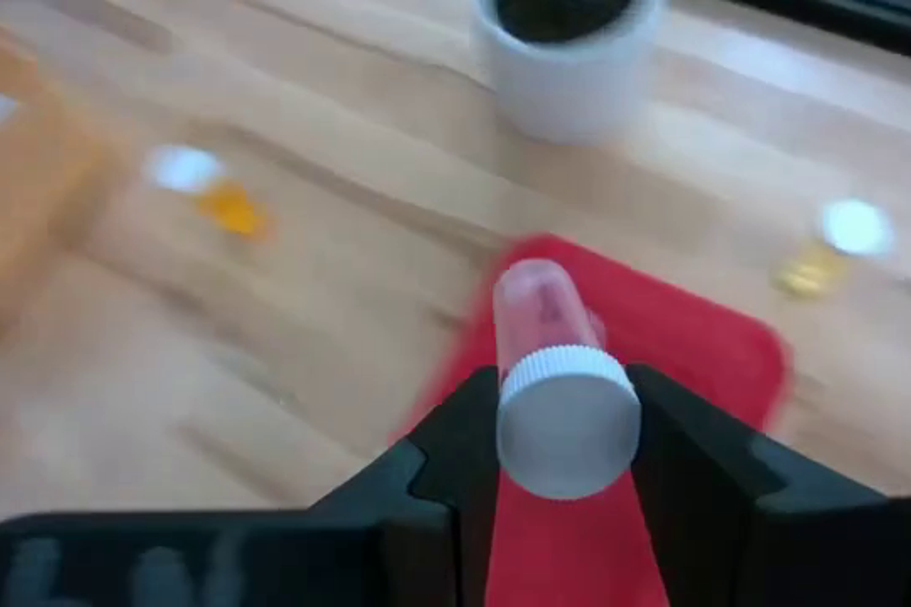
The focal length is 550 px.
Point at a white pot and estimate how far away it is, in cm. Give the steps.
Location: (569, 86)
Opposite edges: (488, 71), (646, 71)
Size in pixels = 646 - 488 = 158 px
Physical size ~ 8.7 cm
Depth = focal length * physical size / size in pixels = 550 * 8.7 / 158 = 30.3 cm
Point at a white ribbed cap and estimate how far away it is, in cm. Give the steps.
Location: (569, 410)
Opposite edges: (568, 346), (568, 498)
Size in pixels = 498 - 346 = 152 px
Physical size ~ 2.7 cm
Depth = focal length * physical size / size in pixels = 550 * 2.7 / 152 = 9.8 cm
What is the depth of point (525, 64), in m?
0.280
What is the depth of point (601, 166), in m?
0.325
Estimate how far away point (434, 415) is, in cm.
8.2
